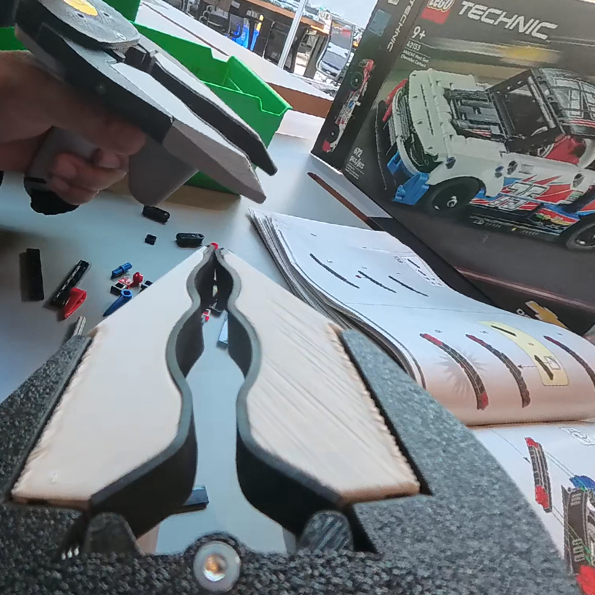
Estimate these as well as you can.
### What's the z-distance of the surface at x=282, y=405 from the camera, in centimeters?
8.0 centimeters or so.

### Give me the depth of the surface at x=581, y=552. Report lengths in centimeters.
Approximately 23.6 centimeters.

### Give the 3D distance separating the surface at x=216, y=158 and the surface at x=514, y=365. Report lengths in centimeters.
It's about 21.8 centimeters.

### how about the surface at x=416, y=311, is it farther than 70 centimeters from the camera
No

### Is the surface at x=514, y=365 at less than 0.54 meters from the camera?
Yes

